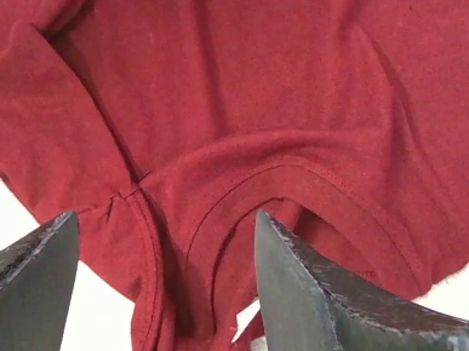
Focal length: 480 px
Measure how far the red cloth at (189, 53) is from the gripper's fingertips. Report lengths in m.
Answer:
0.195 meters.
